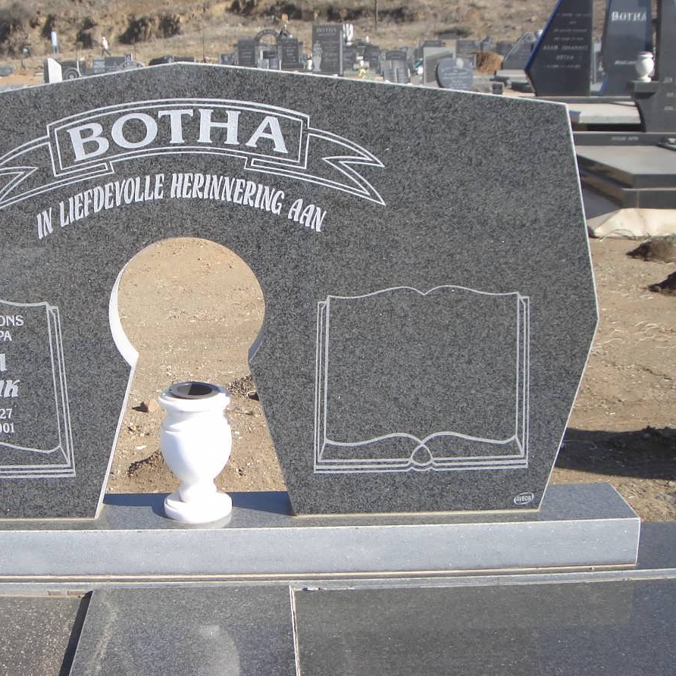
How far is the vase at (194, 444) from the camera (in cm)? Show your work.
Opposite edges: (193, 381), (199, 524)
True size: about 28.5 cm
Size in the image = sqrt((199 - 193)^2 + (524 - 381)^2) = 143 px
Focal length: about 1020 px
Distance from the camera = focal length * true size / size in the image = 1020 * 28.5 / 143 = 203.3 cm
